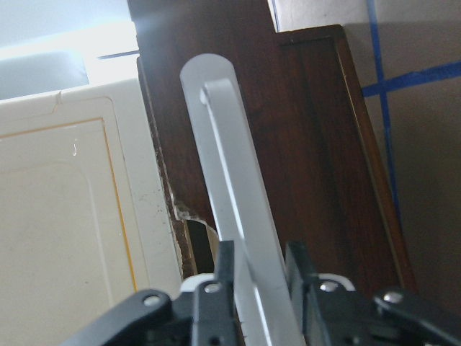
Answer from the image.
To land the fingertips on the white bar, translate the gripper 0.9 cm left, 2.2 cm up and 0.7 cm back.
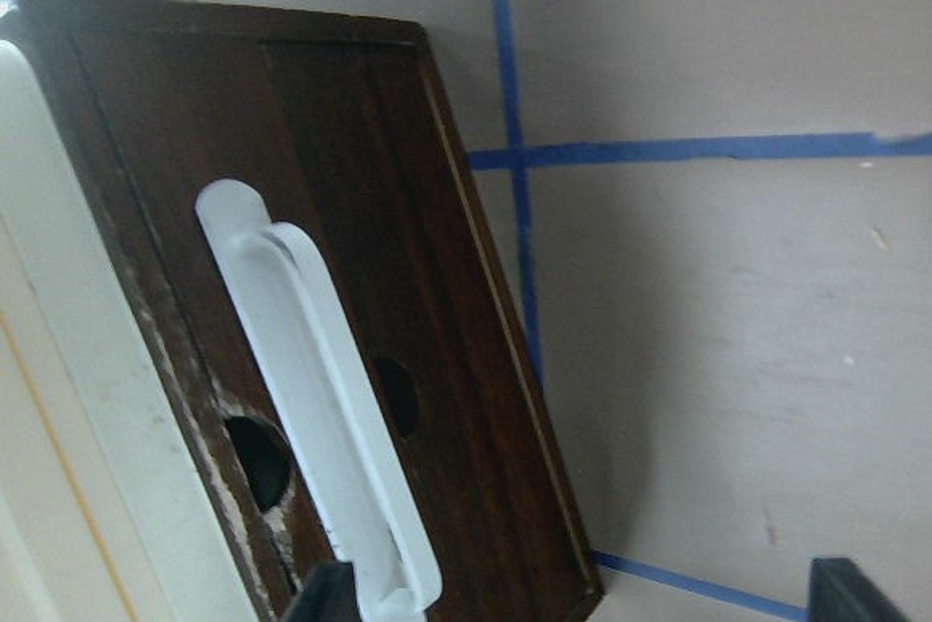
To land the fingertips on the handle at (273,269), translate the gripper 10.9 cm left, 5.5 cm up and 13.3 cm forward.
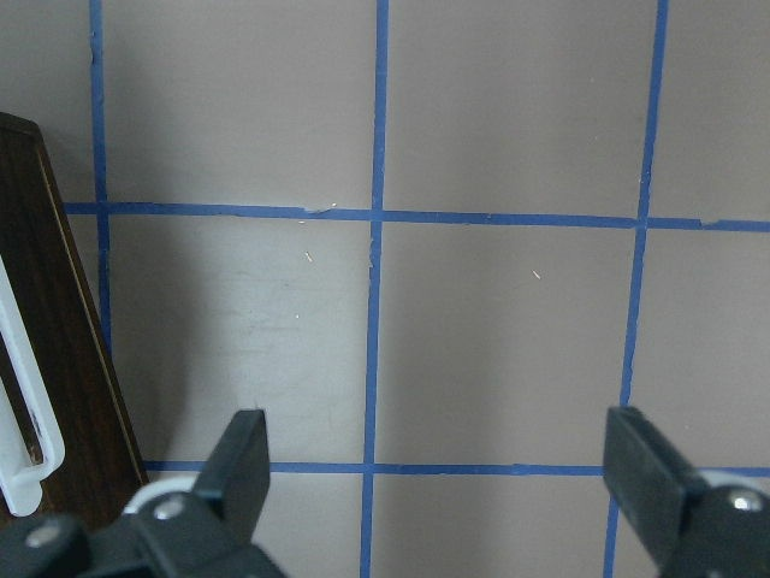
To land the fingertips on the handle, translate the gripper 24.0 cm left, 11.0 cm down and 15.3 cm forward.
